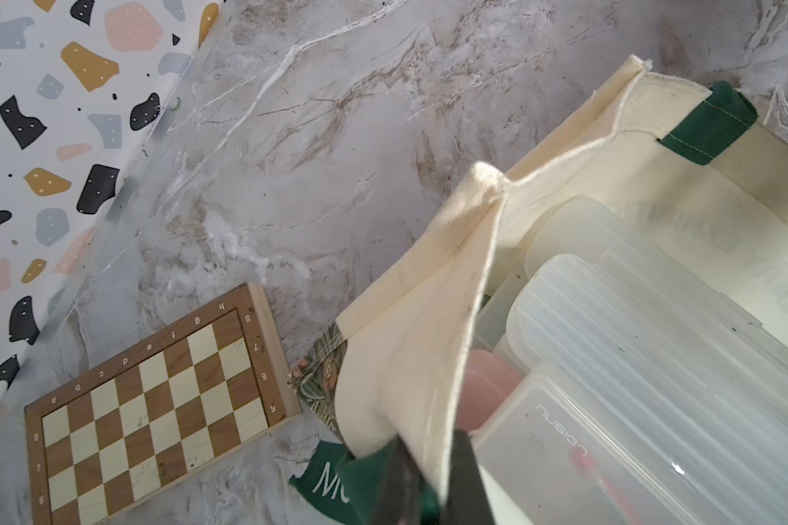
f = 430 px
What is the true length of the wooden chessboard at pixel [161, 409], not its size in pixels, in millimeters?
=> about 239 mm
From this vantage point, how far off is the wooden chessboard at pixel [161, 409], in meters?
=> about 0.368 m
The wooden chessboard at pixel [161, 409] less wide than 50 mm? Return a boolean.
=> false
